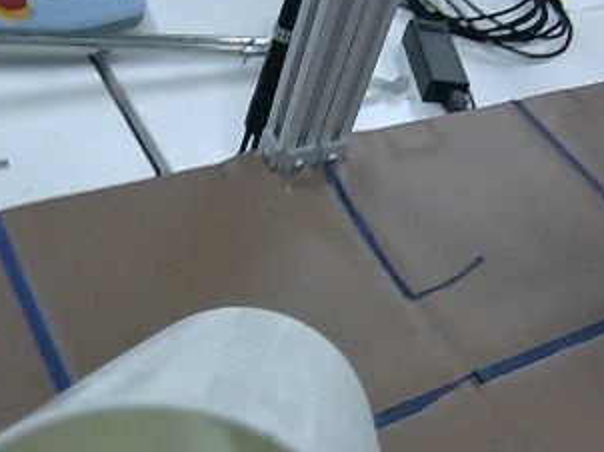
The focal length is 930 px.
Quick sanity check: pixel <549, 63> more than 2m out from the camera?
nope
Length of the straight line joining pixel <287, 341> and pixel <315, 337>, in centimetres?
around 1.5cm
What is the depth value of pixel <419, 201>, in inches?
around 28.7in
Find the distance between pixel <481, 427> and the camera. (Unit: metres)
around 0.594m
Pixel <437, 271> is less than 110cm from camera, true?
yep
